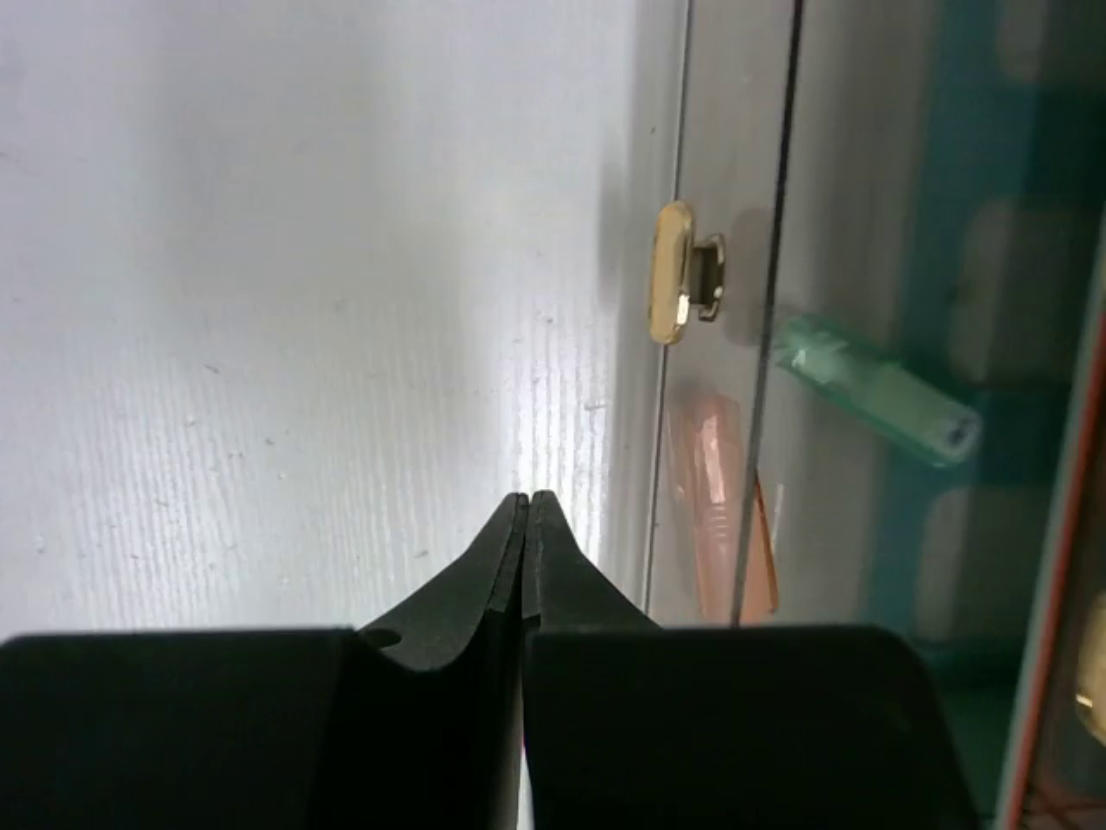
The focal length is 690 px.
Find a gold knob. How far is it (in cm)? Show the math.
Location: (688, 268)
Edge pixels: (684, 329), (692, 208)
Size in the image = sqrt((692 - 684)^2 + (329 - 208)^2) = 121 px
True size: about 3.2 cm
Distance = focal length * true size / size in the image = 690 * 3.2 / 121 = 18.2 cm
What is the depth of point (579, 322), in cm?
23.2
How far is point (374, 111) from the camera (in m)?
0.209
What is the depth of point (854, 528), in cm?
26.3
